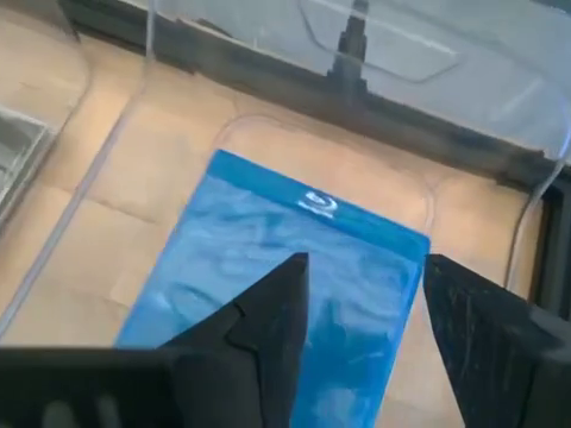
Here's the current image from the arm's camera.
Query: Find the left/right offset of the blue case near (x=280, y=250) relative to the tips of the gripper. Tell me briefly.
Result: 0.035 meters left, approximately.
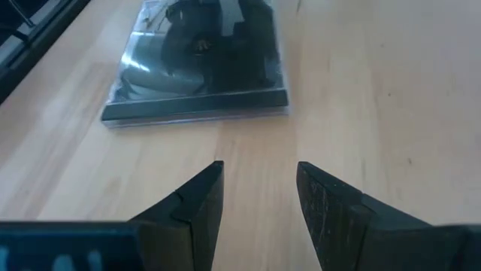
Query: Find the left/right offset of the dark case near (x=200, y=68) relative to the tips of the gripper. Tell me briefly.
Result: 0.039 meters left, approximately.
